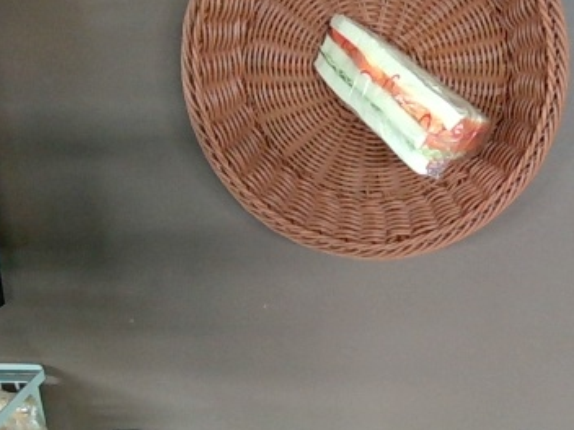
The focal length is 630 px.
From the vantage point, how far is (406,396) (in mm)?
619

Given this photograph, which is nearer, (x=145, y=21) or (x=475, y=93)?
(x=475, y=93)

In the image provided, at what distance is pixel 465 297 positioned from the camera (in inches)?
22.63

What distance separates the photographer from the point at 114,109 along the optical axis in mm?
582

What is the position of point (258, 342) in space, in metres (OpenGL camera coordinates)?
(-0.027, -0.126, -0.630)

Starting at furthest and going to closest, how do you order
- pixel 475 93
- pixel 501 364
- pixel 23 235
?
pixel 23 235, pixel 501 364, pixel 475 93

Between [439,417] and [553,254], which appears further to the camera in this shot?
[439,417]

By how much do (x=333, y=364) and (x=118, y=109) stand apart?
1.011 ft

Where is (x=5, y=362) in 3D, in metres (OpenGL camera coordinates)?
(-0.283, -0.152, -0.686)

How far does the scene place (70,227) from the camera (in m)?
0.626

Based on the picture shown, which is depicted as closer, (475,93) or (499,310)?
(475,93)

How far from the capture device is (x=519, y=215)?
0.542 meters

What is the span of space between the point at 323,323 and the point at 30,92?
332 millimetres

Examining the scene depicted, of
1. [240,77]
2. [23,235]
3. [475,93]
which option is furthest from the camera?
[23,235]

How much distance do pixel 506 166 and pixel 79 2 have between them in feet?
1.235

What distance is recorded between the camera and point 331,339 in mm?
614

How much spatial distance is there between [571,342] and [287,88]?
0.354m

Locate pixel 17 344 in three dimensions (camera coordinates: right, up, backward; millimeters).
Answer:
(-268, -132, -677)

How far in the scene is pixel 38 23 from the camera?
0.571m

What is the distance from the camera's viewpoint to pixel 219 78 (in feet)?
1.729

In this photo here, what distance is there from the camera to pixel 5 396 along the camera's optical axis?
26.08 inches

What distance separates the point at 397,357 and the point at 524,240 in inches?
6.66

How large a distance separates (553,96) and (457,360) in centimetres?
27.5
